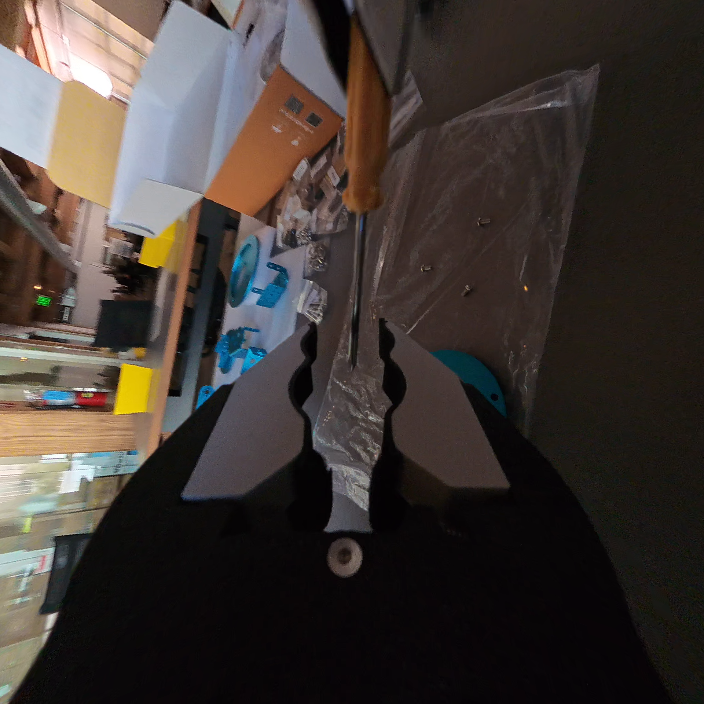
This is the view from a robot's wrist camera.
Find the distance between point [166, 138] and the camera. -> 714 mm
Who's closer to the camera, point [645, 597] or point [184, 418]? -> point [645, 597]
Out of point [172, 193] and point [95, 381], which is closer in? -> point [172, 193]
